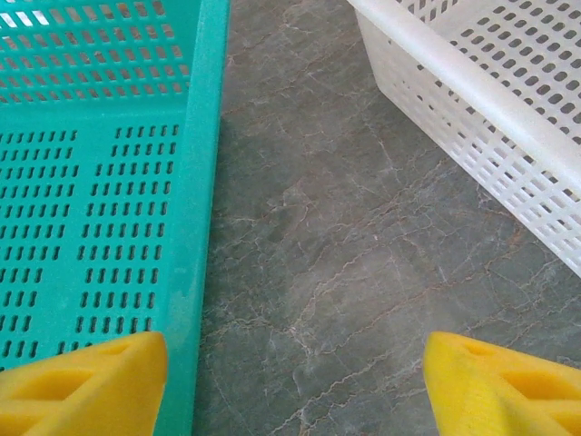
Prompt: From the camera, how far is the point at (106, 223)? Measure in centimeters. Number only.
Response: 23.9

Prompt: Camera distance of the point at (432, 123)? Measure in centimeters. Number only.
Response: 20.8

Prompt: Not the pixel distance, the real one: how far is the point at (466, 180) from the point at (490, 324)? Measure in centimeters. Number only.
Response: 8.7

Prompt: Which is nearest the camera out of the point at (213, 15) and the point at (6, 137)?
Response: point at (213, 15)

